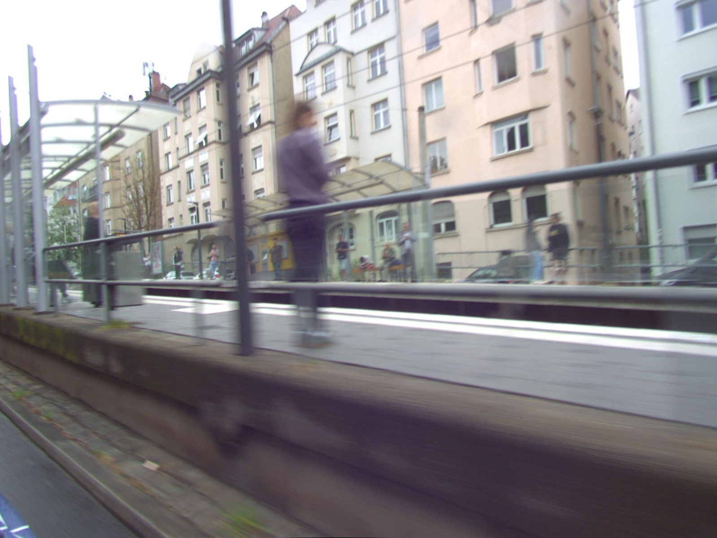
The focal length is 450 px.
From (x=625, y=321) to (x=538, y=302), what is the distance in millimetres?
1661

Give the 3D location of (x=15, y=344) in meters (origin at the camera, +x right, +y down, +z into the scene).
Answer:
(-5.05, 1.08, 6.36)

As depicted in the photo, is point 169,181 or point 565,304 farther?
point 169,181

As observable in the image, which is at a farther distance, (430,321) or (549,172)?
(430,321)

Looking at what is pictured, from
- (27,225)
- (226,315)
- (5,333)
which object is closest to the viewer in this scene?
(226,315)

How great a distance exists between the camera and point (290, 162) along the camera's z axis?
3095 mm

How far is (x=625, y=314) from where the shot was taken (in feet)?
30.9

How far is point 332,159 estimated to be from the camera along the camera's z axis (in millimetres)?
2962

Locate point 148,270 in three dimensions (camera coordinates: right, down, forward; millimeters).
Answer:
(-1748, 11, 3643)

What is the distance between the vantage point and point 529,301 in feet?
32.9

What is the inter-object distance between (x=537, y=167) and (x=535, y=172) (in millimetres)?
17

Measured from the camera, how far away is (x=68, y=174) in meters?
9.59

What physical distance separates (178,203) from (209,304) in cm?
4114

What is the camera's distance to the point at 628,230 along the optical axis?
2865cm

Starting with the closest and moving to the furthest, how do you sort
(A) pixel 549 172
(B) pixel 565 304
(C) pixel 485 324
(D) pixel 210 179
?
1. (A) pixel 549 172
2. (C) pixel 485 324
3. (B) pixel 565 304
4. (D) pixel 210 179

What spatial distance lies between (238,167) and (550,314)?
9.20 m

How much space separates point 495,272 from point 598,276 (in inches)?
13.7

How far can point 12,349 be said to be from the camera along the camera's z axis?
257 inches

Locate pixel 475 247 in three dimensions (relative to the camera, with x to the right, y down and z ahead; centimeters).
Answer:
(591, -107, 2295)

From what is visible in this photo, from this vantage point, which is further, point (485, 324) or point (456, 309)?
point (456, 309)

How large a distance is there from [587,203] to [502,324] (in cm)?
2175

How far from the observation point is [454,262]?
1944 millimetres

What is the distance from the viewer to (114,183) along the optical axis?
177ft
